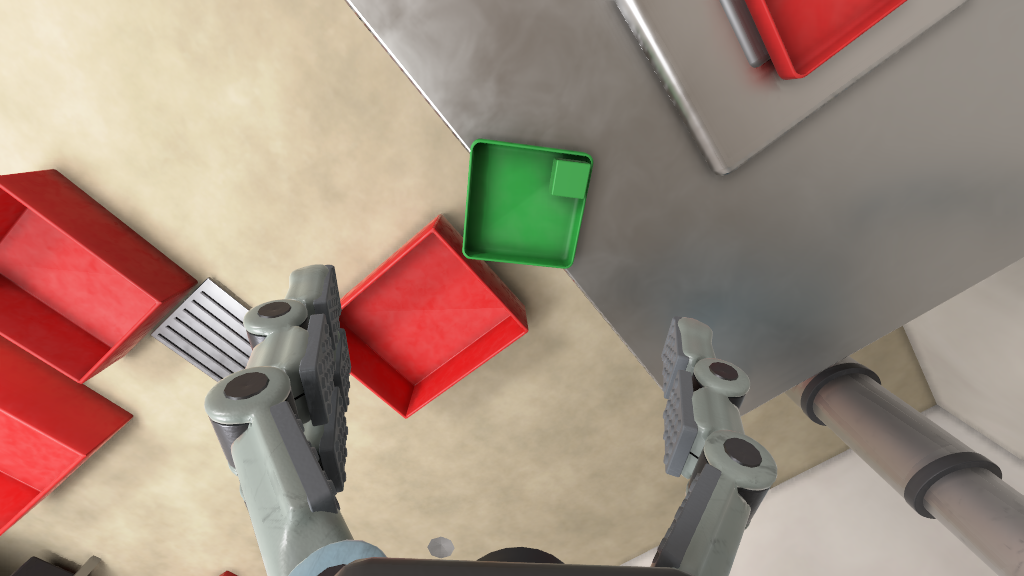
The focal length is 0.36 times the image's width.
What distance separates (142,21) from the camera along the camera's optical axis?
1.111 meters

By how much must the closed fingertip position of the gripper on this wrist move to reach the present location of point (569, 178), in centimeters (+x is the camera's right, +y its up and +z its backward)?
(6.2, 13.0, -26.9)

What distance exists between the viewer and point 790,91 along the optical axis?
39.7 centimetres

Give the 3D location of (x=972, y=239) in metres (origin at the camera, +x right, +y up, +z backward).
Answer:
(0.580, 0.061, -0.493)

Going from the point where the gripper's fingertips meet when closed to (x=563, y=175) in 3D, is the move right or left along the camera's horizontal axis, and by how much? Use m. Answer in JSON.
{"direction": "right", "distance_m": 0.056}

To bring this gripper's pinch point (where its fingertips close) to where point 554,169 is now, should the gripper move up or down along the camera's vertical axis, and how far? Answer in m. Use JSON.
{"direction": "up", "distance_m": 0.140}

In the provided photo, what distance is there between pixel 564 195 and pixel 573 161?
0.117ft

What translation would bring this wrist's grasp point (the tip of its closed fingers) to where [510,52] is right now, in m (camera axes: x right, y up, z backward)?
(0.000, 0.250, -0.246)

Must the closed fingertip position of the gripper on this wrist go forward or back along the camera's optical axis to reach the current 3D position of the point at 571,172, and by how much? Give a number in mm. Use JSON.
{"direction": "forward", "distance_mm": 266}

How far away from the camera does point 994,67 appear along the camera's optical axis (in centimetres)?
41.4

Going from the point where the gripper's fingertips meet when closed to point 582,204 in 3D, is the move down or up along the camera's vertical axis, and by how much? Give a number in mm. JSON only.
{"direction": "up", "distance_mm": 107}

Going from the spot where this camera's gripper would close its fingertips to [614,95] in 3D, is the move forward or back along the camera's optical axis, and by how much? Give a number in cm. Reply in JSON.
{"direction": "forward", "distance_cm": 26.5}

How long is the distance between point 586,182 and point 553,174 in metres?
0.036

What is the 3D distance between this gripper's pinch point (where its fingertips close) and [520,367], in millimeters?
1531

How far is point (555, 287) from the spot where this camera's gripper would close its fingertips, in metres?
1.364

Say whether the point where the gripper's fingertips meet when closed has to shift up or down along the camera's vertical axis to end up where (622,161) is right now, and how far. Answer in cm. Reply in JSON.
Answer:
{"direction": "up", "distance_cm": 15.6}

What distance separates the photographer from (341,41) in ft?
3.769

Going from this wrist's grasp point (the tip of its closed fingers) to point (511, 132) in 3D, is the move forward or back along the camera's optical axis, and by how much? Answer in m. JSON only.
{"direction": "forward", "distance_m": 0.276}

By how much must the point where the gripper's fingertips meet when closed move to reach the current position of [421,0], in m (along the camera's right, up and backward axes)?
(-0.084, 0.287, -0.226)

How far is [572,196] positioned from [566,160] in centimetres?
3.8
